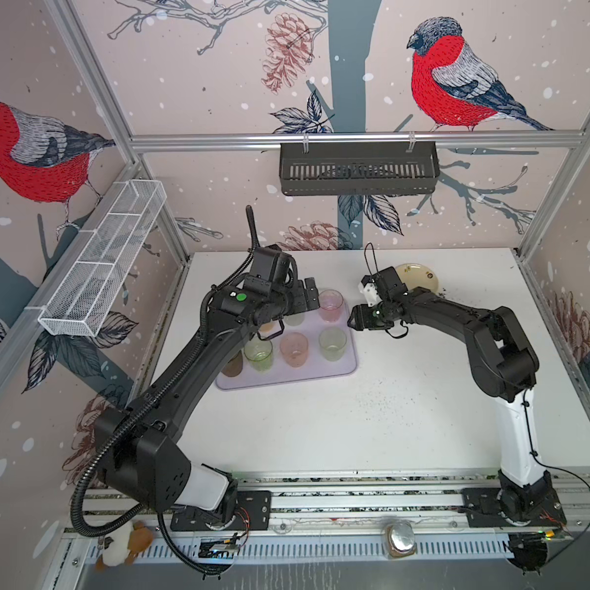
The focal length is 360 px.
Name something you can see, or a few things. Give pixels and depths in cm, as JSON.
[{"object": "pale green far glass", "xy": [333, 341], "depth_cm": 99.2}, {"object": "white wire mesh shelf", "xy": [77, 306], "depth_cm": 70.6}, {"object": "horizontal aluminium bar", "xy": [138, 141], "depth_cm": 93.6}, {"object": "plush guinea pig toy", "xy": [122, 546], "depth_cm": 68.5}, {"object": "black hanging wire basket", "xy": [335, 169], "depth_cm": 107.4}, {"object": "silver round object", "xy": [398, 543], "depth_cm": 62.0}]
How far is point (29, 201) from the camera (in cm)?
67.8
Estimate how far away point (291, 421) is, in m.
0.88
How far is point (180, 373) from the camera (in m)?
0.46
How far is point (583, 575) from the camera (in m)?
0.68
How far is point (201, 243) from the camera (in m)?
1.25
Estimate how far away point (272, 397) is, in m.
0.90
